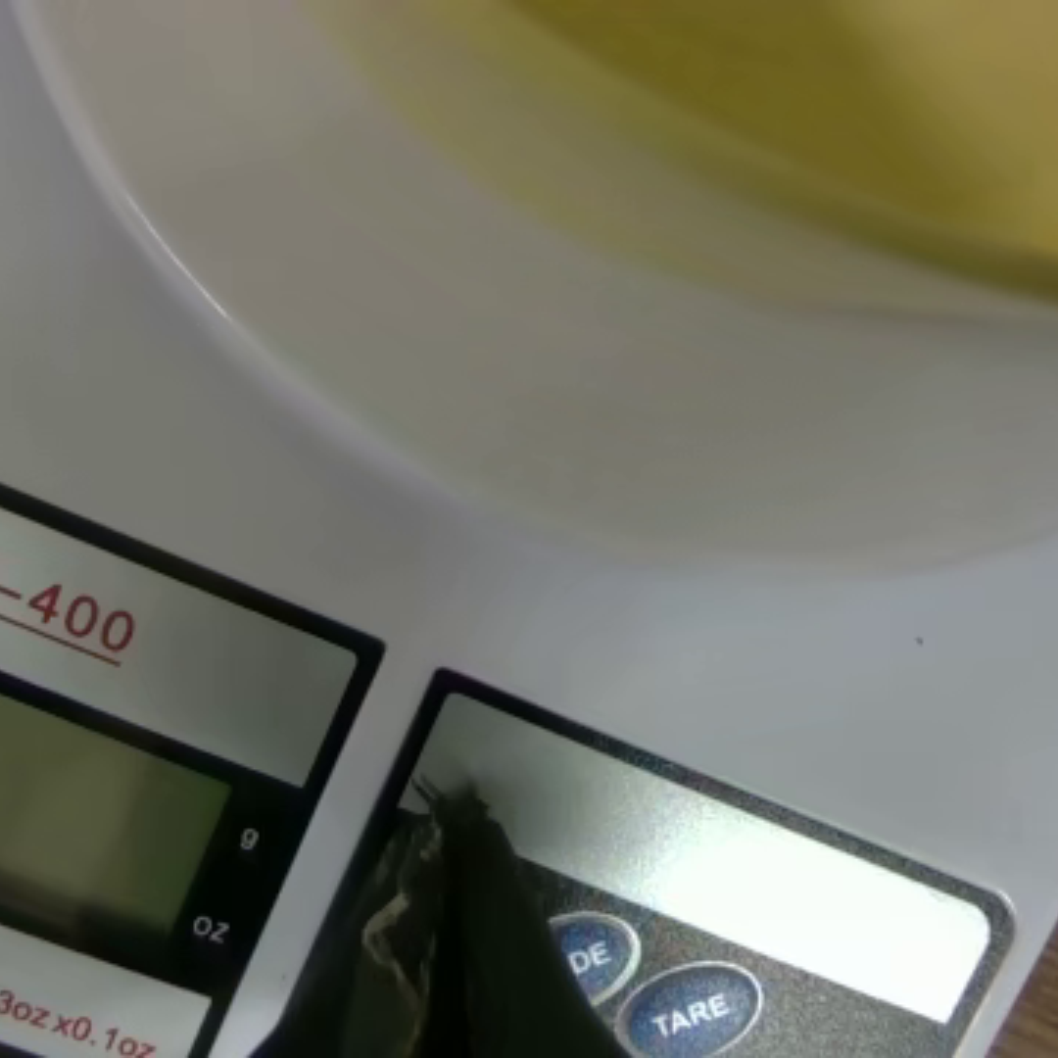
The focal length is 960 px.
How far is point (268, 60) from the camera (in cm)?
7.9
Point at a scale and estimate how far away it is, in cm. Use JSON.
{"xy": [33, 648], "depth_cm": 9.2}
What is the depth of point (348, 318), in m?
0.080
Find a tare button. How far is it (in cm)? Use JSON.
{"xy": [692, 994], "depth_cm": 10.0}
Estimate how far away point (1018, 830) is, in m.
0.101
